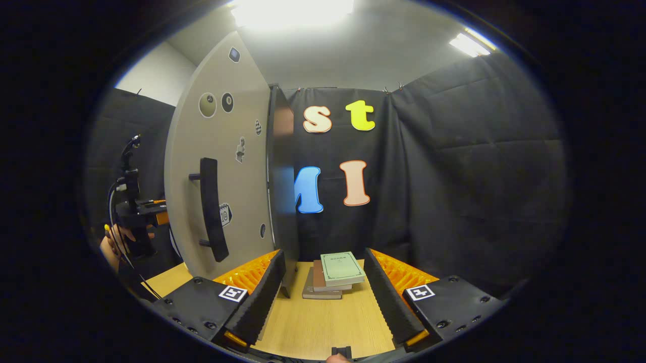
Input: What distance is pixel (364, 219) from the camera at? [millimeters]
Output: Maybe 290 millimeters.
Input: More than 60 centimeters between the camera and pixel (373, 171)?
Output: no
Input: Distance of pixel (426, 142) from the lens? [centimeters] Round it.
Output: Maybe 23 centimeters.
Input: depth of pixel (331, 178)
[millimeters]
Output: Estimated at 292 millimeters.
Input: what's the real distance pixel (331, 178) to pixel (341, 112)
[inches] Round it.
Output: They're about 6 inches apart.
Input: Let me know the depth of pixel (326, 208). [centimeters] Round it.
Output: It's about 29 centimeters away.
